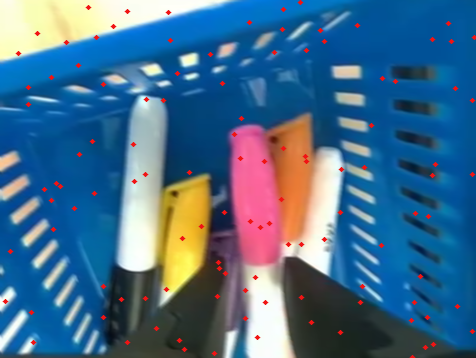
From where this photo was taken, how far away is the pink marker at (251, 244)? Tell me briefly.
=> Roughly 10.7 cm from the viewpoint.
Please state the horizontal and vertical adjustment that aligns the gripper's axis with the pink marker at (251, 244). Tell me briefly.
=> It needs 0.1 cm to the left and 0.7 cm up.
